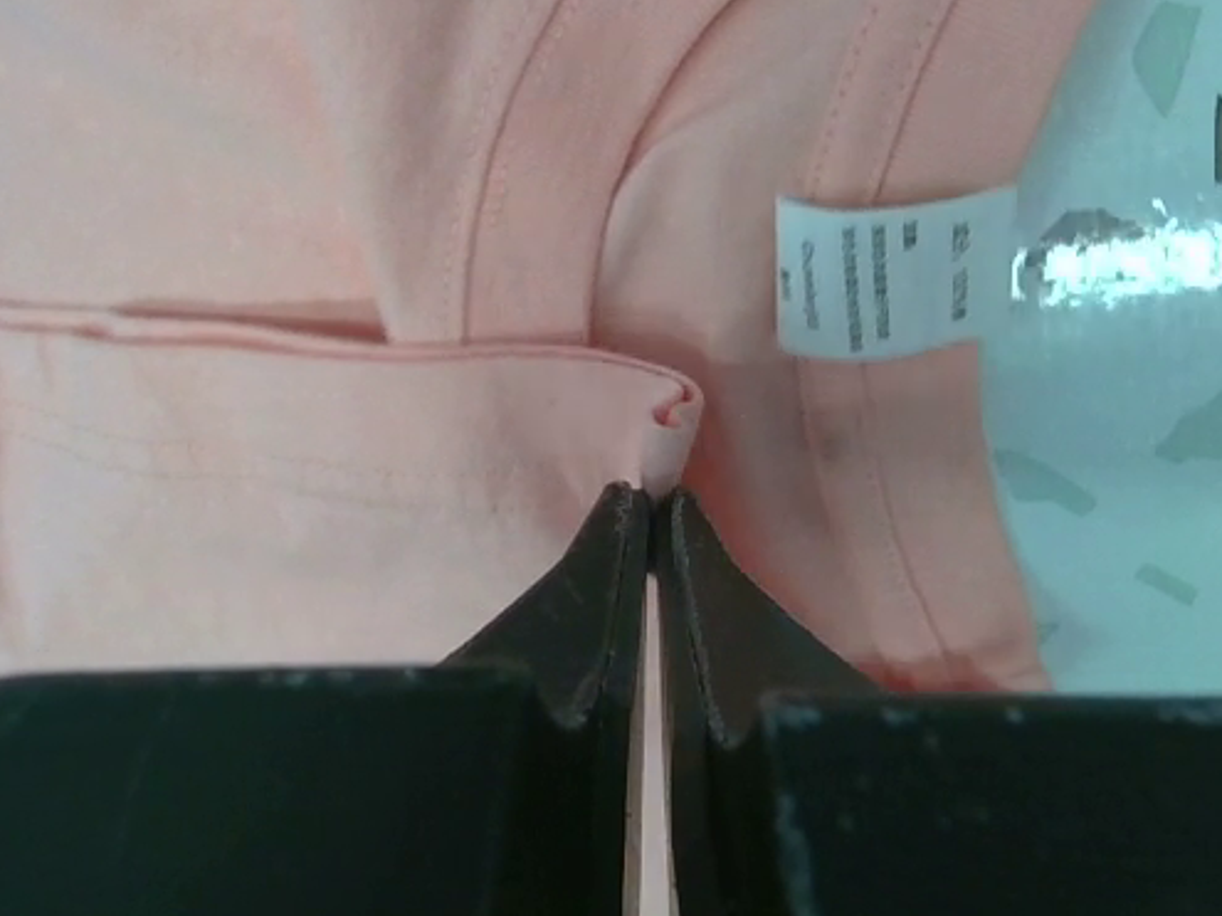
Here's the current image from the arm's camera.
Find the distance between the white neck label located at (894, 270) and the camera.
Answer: The white neck label located at (894, 270) appears at a camera distance of 14cm.
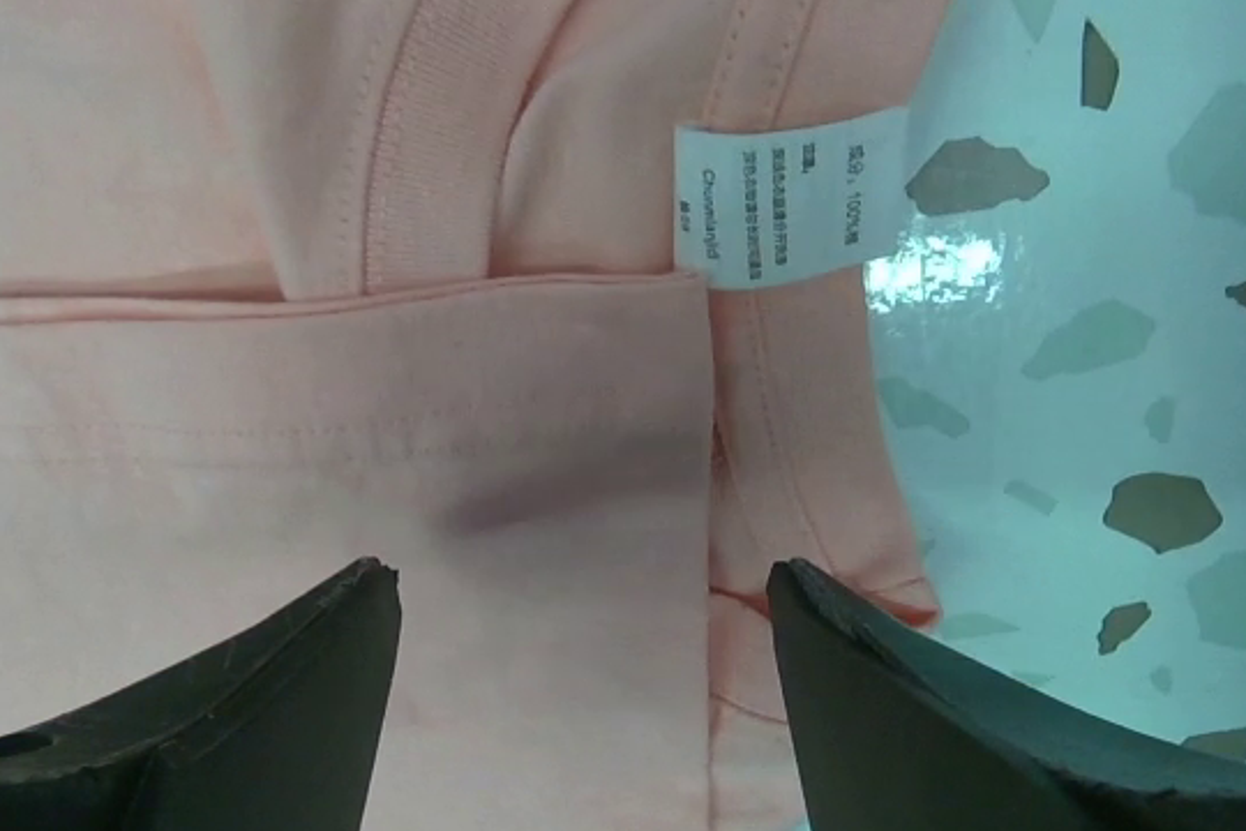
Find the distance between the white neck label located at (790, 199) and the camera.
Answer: The white neck label located at (790, 199) appears at a camera distance of 14cm.
